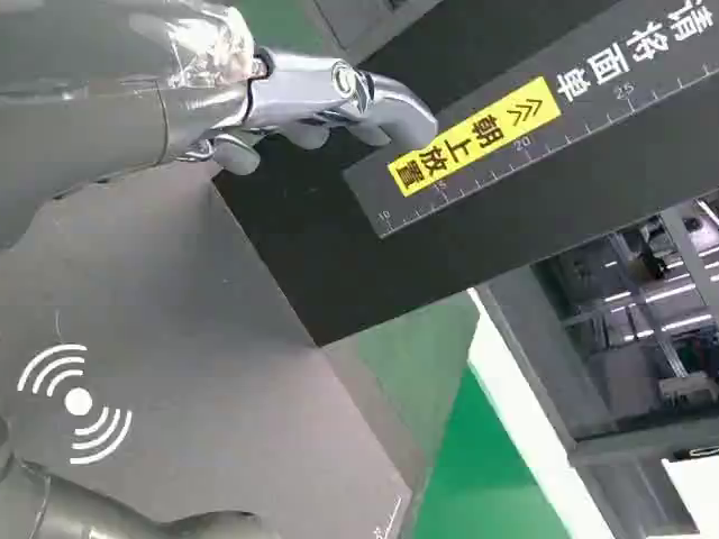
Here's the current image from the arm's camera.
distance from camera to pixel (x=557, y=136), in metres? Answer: 0.265 metres
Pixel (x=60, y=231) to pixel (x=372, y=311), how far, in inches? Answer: 8.1 inches
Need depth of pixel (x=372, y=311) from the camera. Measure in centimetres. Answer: 34.9 centimetres
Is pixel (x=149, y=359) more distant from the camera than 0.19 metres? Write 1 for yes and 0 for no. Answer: 1
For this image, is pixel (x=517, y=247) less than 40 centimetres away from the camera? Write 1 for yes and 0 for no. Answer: 1
